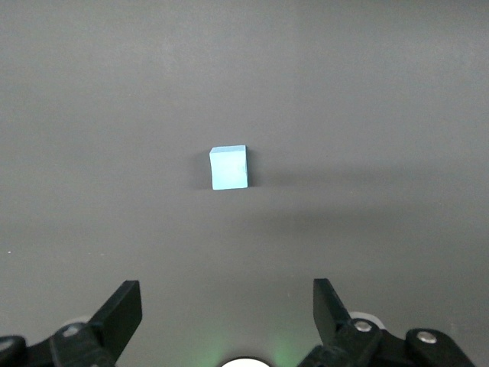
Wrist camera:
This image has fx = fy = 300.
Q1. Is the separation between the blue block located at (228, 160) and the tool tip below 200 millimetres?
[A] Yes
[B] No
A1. [B] No

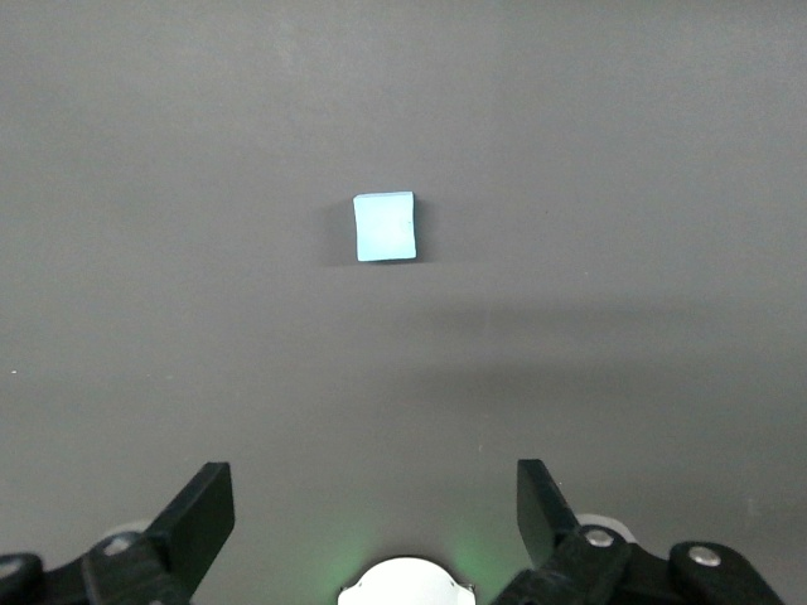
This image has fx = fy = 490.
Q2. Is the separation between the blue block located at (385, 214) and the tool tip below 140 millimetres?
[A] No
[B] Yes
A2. [A] No

